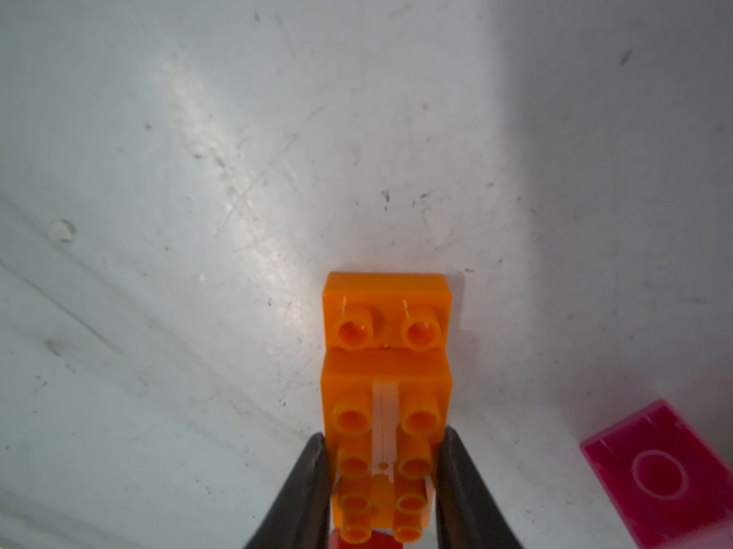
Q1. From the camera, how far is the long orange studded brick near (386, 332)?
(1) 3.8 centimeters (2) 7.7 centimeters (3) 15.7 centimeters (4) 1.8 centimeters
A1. (2) 7.7 centimeters

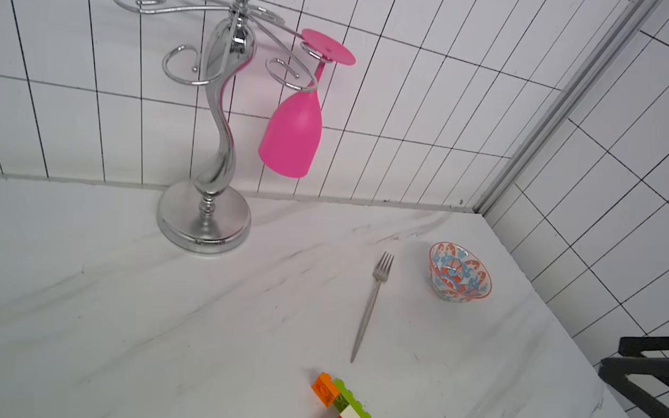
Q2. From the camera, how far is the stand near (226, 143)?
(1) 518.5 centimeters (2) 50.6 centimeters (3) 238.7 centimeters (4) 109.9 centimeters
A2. (2) 50.6 centimeters

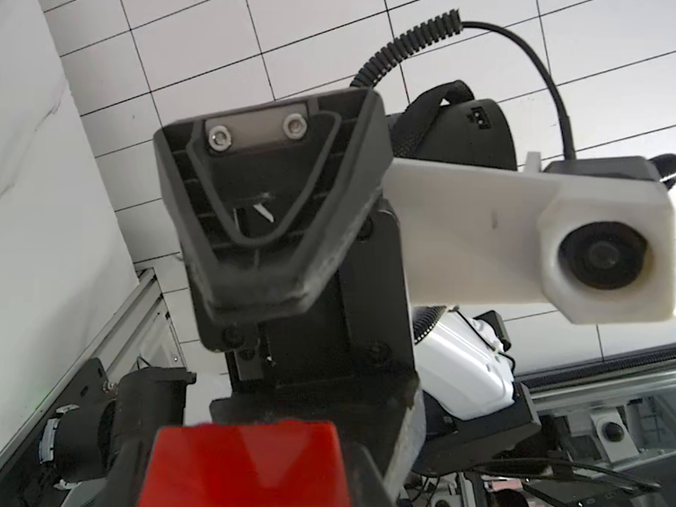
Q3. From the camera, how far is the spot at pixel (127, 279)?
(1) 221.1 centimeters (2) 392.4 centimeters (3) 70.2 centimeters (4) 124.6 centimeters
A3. (3) 70.2 centimeters

